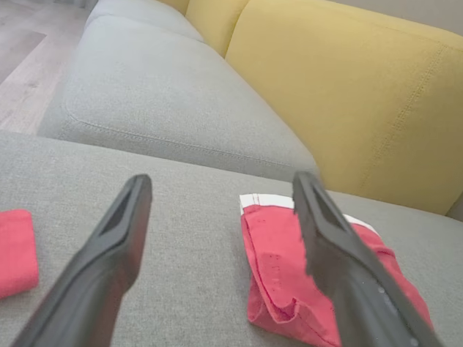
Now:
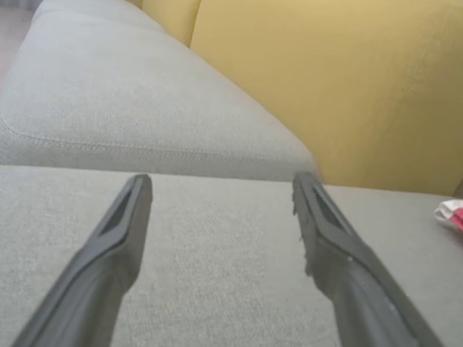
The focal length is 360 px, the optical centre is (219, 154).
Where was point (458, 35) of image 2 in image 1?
[453, 72]
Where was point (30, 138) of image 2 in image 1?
[86, 124]
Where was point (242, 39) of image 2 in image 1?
[271, 55]
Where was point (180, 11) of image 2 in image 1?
[220, 22]
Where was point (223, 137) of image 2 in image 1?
[239, 140]
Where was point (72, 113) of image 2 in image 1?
[119, 107]
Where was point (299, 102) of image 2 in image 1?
[313, 117]
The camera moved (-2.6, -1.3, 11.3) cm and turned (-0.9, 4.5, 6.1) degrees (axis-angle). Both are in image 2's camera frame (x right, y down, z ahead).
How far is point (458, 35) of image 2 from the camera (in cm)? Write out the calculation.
Match in image 1: (453, 72)
Lens distortion: too large to triangulate
Estimated depth ≈ 57.4 cm
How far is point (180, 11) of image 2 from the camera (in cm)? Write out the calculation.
Match in image 1: (220, 22)
Lens distortion: small
With the camera's turn undone = (220, 22) rotated by (0.9, -4.5, -6.1) degrees = (177, 17)
Parallax in y = 17 − 11 = 6 px, too small to triangulate
Estimated depth ≈ 165.7 cm
